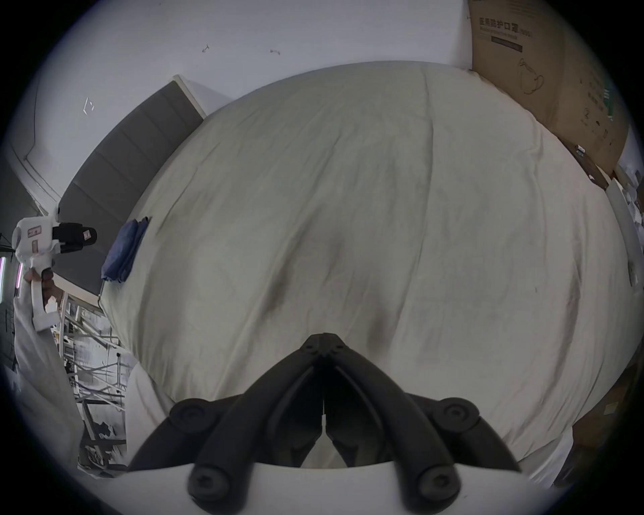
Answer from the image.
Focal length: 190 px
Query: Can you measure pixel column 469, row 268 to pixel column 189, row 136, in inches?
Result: 47in
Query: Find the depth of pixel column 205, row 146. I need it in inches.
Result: 18in
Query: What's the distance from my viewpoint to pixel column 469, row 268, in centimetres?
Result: 14cm
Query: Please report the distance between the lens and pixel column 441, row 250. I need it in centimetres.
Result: 15cm
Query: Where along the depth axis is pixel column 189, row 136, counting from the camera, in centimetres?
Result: 71cm
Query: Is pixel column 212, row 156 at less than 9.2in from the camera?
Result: no
